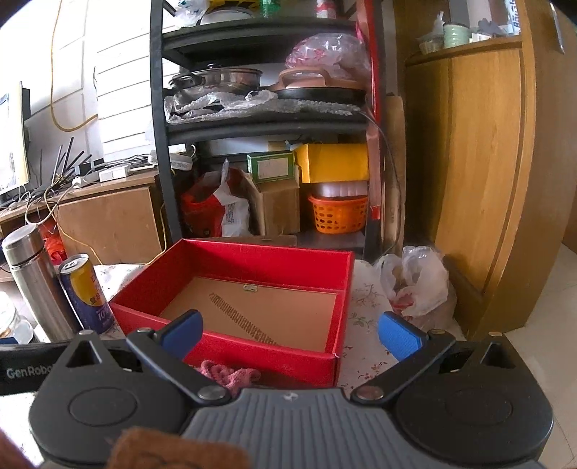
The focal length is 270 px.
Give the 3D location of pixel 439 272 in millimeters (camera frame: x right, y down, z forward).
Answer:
(357, 52, 577)

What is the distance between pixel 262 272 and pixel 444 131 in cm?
68.3

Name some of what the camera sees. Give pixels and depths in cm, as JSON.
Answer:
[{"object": "white plastic bag", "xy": [418, 284], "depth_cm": 58.5}, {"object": "dark shelf rack", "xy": [263, 118], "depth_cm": 59.3}, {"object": "pink knitted cloth", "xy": [226, 372], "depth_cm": 23.0}, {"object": "wooden cabinet", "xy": [483, 180], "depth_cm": 52.5}, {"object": "orange basket", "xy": [337, 213], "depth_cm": 82.6}, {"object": "red box", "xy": [230, 353], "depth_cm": 24.4}]

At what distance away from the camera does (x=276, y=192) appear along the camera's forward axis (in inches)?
30.58

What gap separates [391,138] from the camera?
24.45 inches

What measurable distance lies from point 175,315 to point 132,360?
0.32 metres

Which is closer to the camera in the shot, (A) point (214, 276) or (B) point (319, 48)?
(A) point (214, 276)

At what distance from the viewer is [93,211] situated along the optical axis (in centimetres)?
65.2

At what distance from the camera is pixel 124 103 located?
78.1cm

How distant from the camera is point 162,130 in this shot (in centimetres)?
57.0

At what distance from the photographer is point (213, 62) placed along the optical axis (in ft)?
2.56

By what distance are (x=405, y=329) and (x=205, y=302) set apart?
337mm

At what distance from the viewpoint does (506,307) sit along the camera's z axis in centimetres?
53.0

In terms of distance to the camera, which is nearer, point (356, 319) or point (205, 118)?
point (356, 319)

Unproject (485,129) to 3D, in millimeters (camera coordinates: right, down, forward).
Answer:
(473, -293, 474)

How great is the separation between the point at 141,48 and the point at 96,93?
0.31 metres

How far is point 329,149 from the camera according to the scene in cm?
70.1

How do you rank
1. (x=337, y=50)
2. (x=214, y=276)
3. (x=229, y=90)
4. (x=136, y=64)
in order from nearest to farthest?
(x=214, y=276) < (x=337, y=50) < (x=229, y=90) < (x=136, y=64)
